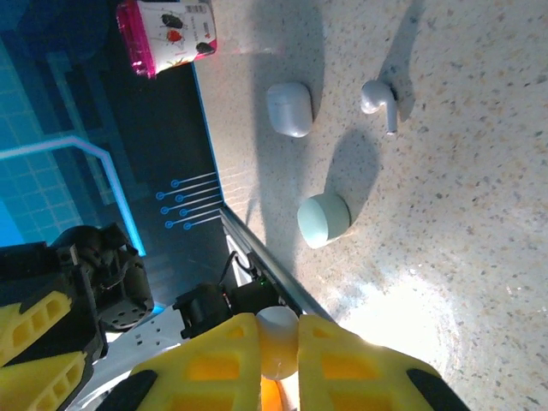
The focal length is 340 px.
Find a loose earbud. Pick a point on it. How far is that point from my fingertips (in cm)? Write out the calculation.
Where the fingertips would meet: at (280, 333), depth: about 9.3 cm
Loose earbud: at (378, 98), depth: about 18.8 cm
Forward = object depth - fingertip depth = 18.8 - 9.3 = 9.5 cm
Right of the fingertips: about 5.7 cm
Down from the fingertips: about -9.7 cm
Distance = sqrt(forward^2 + right^2 + down^2) = sqrt(9.5^2 + 5.7^2 + (-9.7)^2) = 14.7 cm
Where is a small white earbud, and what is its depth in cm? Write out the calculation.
Location: (278, 338)
Edges: (276, 307), (283, 378)
Size in the image = sqrt((283 - 276)^2 + (378 - 307)^2) = 71 px
Real size: about 1.8 cm
Distance = focal length * real size / size in the image = 340 * 1.8 / 71 = 8.6 cm
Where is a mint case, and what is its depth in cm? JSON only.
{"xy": [324, 219], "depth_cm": 26.3}
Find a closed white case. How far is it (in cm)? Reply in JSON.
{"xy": [288, 108], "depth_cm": 27.3}
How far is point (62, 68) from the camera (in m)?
0.606
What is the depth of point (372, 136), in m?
0.218
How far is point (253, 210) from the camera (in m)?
0.540
